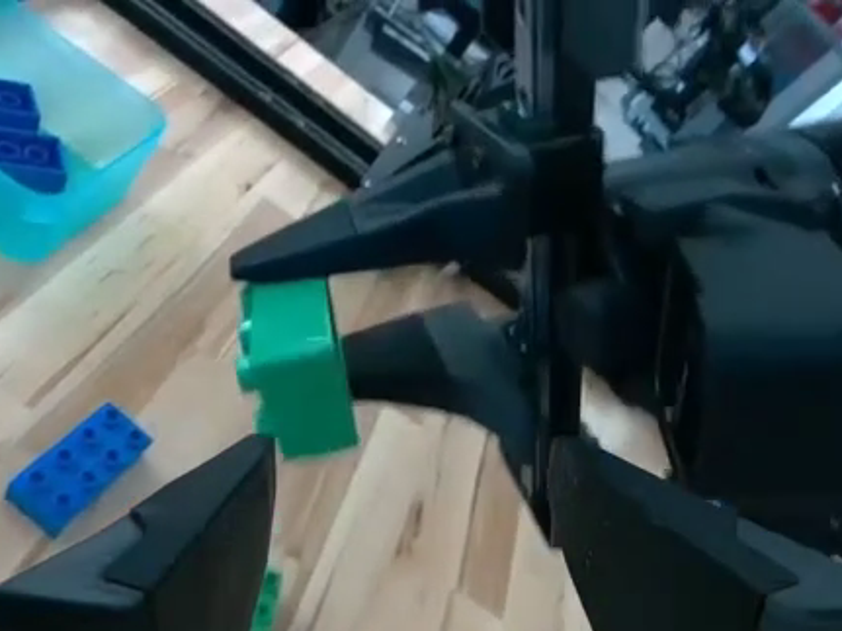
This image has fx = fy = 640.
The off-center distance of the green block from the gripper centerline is 2.6 cm left.
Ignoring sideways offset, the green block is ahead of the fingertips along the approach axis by 3.1 cm.
